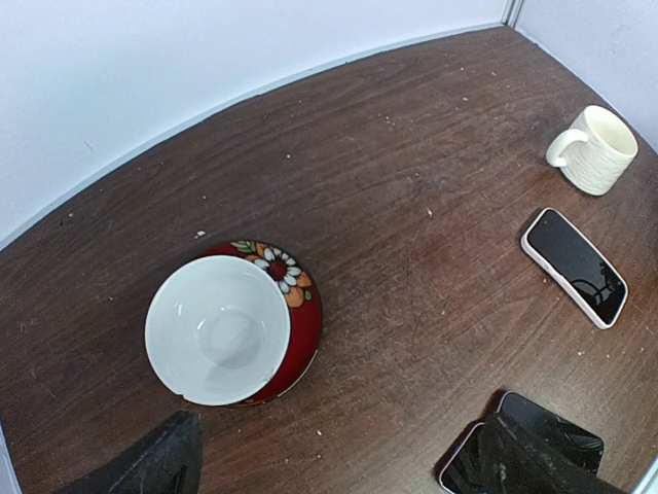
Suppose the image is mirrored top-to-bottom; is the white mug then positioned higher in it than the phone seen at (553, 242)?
no
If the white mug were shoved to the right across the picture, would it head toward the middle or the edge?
the edge
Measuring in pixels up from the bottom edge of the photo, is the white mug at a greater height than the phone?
yes
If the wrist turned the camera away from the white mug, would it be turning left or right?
left
